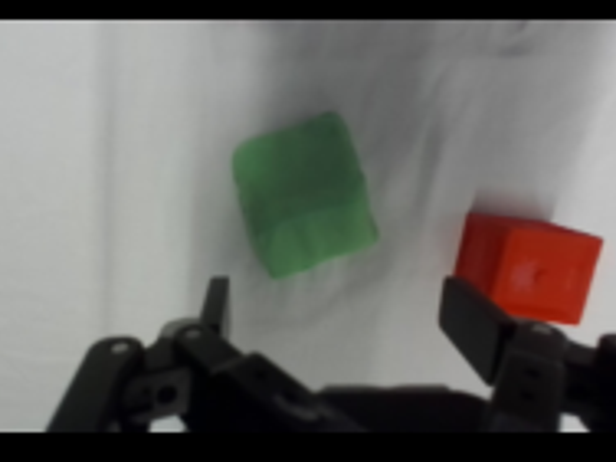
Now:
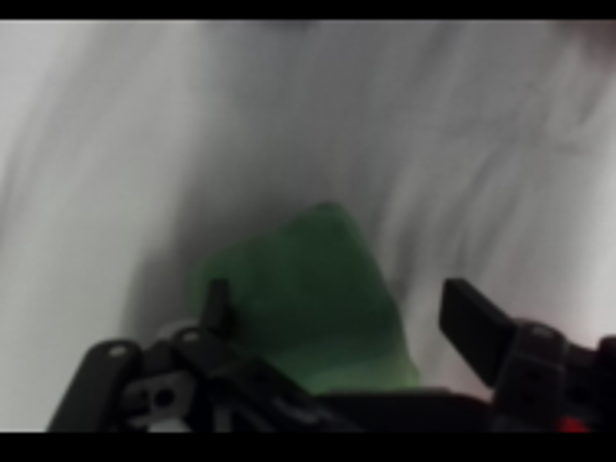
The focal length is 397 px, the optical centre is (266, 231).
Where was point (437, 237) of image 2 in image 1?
[408, 132]
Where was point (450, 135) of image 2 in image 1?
[414, 56]
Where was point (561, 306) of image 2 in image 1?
[508, 171]
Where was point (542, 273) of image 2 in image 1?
[492, 149]
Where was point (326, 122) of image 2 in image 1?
[321, 62]
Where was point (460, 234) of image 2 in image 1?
[426, 128]
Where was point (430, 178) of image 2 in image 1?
[401, 90]
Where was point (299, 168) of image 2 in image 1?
[306, 97]
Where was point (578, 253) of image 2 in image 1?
[521, 131]
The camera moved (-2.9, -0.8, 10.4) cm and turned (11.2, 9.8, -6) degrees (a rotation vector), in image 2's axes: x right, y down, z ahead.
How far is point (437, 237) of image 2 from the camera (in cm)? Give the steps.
Same point in image 1: (408, 132)
Lens distortion: small
With the camera's turn undone = (408, 132) rotated by (-11.2, -9.8, 6) degrees = (337, 225)
Shift in x = 337 − 437 = -100 px
Pixels from centre = 337 − 266 = 71 px
Depth = (focal length × move right − pixels from centre × move ahead) ÷ shift = (397 × (-2.9) − 71 × 10.4) ÷ (-100) = (-1151.3 − 738.4) ÷ (-100) = -1889.7 ÷ (-100) = 18.9 cm
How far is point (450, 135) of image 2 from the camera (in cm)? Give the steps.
Same point in image 1: (414, 56)
Lens distortion: small
With the camera's turn undone = (414, 56) rotated by (-11.2, -9.8, 6) degrees = (346, 159)
Shift in x = 346 − 450 = -104 px
Pixels from centre = 346 − 266 = 80 px
Depth = (focal length × move right − pixels from centre × move ahead) ÷ shift = (397 × (-2.9) − 80 × 10.4) ÷ (-104) = (-1151.3 − 832) ÷ (-104) = -1983.3 ÷ (-104) = 19.1 cm
